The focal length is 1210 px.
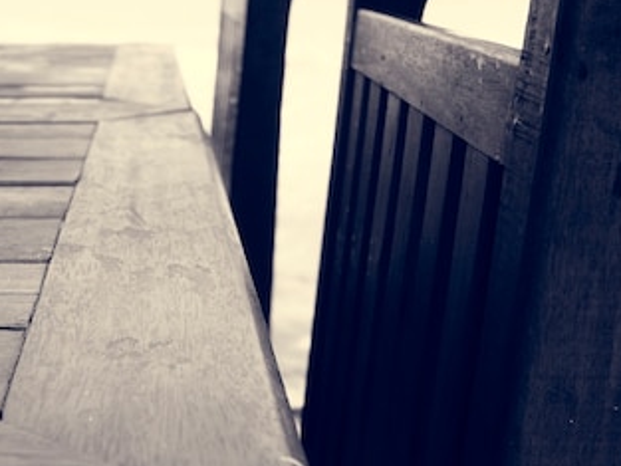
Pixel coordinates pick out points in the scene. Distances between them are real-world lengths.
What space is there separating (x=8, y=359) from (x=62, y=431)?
10 centimetres

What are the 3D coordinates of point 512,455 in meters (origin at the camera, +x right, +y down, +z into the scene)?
(0.09, 0.10, 0.55)

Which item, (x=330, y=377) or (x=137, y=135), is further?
(x=137, y=135)

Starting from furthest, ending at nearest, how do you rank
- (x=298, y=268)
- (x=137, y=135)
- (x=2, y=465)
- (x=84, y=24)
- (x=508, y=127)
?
(x=84, y=24) → (x=298, y=268) → (x=137, y=135) → (x=508, y=127) → (x=2, y=465)

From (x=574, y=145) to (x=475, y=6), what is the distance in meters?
18.7

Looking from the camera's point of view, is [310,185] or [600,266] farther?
[310,185]

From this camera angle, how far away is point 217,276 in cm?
72

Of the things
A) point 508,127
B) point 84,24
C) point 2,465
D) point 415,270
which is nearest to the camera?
point 2,465

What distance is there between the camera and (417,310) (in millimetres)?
757

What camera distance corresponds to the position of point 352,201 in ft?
3.23

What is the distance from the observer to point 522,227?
0.54m

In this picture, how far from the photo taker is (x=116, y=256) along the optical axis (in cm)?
77

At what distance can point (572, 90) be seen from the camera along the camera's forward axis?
51cm

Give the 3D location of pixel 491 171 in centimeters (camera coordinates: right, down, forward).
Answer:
(9, -3, 62)

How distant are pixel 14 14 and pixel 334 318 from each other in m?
13.0

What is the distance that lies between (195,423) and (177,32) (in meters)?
11.3

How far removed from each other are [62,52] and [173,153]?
3.83 ft

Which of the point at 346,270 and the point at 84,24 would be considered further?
the point at 84,24

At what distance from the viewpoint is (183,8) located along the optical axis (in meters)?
15.4

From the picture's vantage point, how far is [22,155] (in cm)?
115

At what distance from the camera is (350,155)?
1017 mm

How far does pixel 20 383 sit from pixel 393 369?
0.32 metres

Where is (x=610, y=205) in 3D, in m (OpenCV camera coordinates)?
(0.13, -0.01, 0.52)
